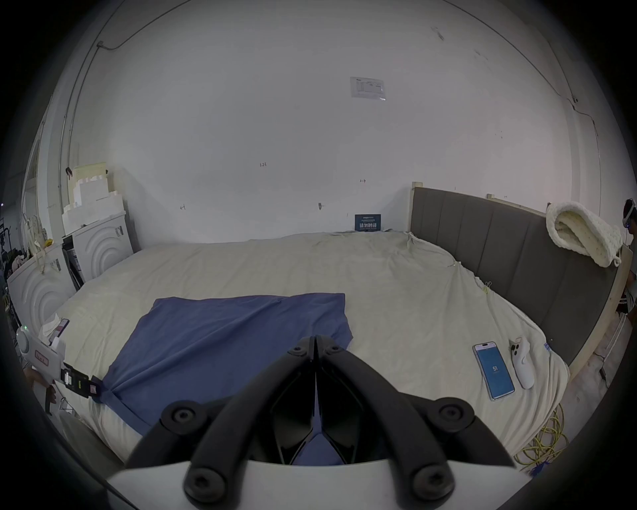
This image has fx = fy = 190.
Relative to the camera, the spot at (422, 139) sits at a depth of 98.5 cm.
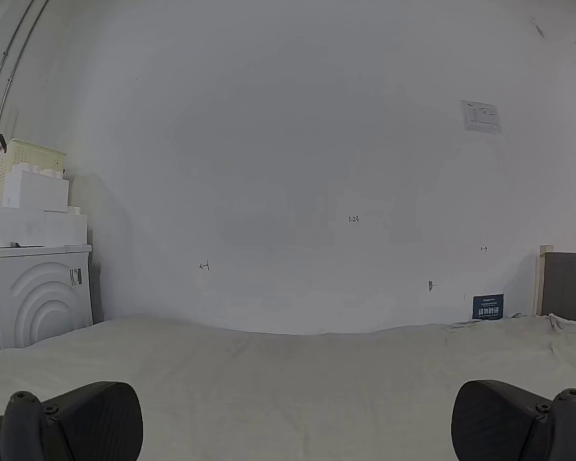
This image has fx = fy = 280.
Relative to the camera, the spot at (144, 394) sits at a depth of 51.6 cm.
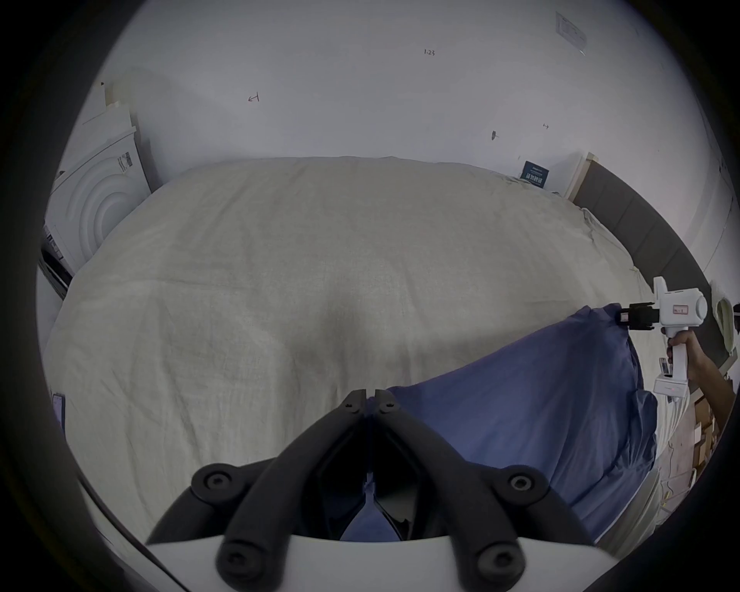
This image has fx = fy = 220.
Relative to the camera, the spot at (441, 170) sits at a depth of 66.3 cm.
